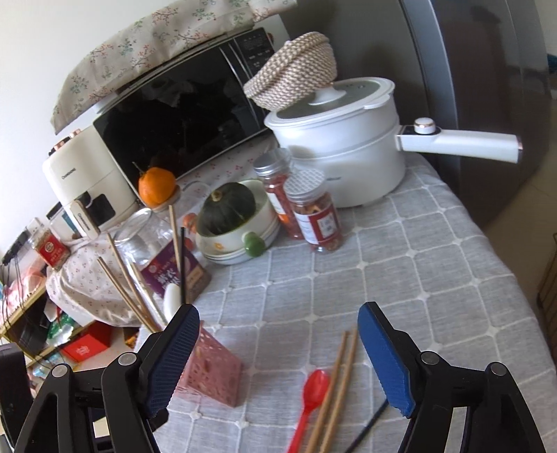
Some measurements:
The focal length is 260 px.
(1) If the camera turned toward the microwave @ (188, 110) and badly overshot, from which edge of the view would the microwave @ (188, 110) leave, left or right?
A) right B) left
Solution: A
(2) Should a person facing the camera turn right to look at the microwave @ (188, 110)?
A) no B) yes
Solution: B
